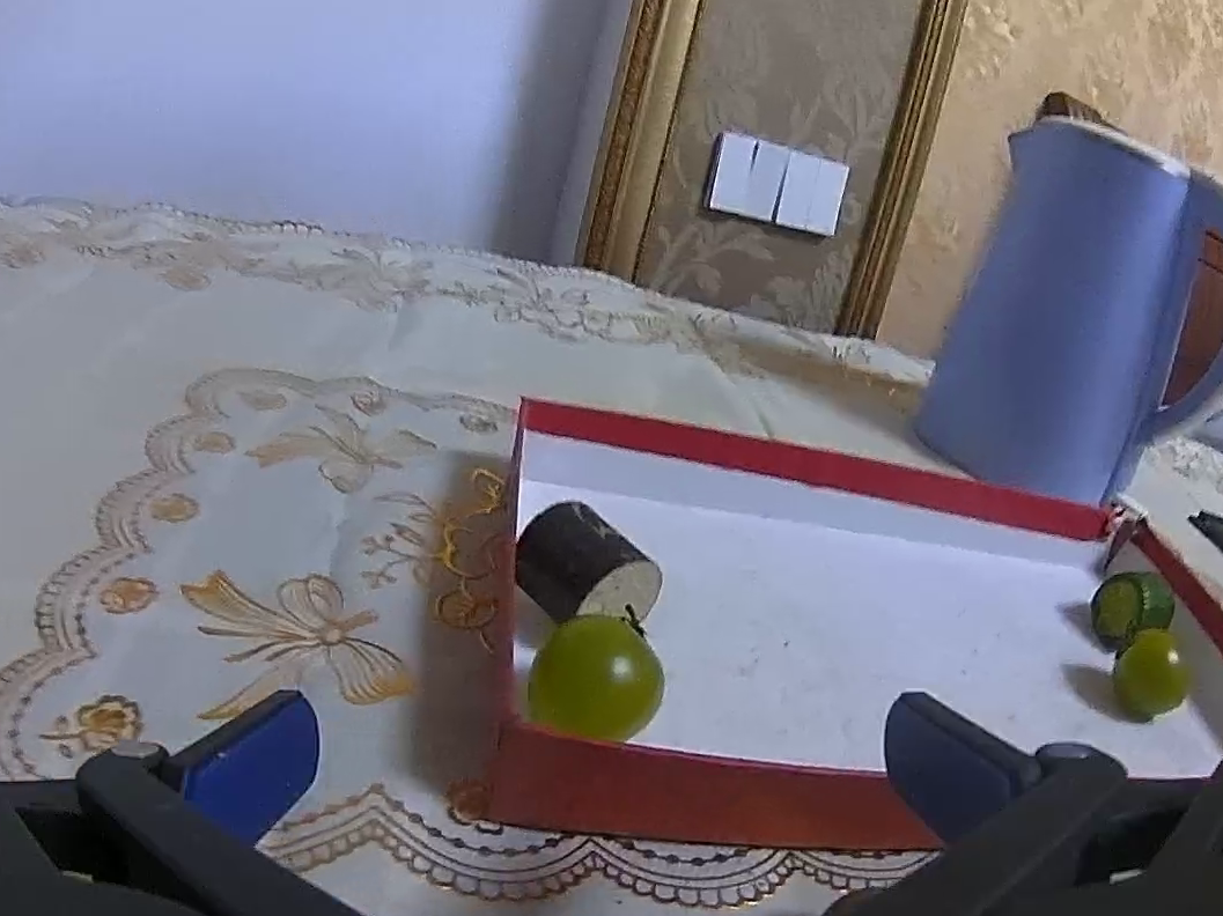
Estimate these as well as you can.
Looking at a see-through print of this image from behind, is the blue kettle to the left or right of the dark cut cylinder at (584,563)? left
If the photo were cut vertically halfway between the blue kettle and the green round fruit at (594,679), would the blue kettle be on the right or left piece? right
Were the photo printed and hung upside down on a wall, which of the blue kettle or the green round fruit at (594,679) would be seen nearer the floor? the blue kettle
If the two were slid sideways, each keeping its distance from the camera, until they overlapped in the picture, which of the blue kettle or the green round fruit at (594,679) would be on top? the green round fruit
With two side-by-side cameras at this spot, which would have the smaller pixel offset between views: the dark cut cylinder at (584,563) or the blue kettle? the blue kettle
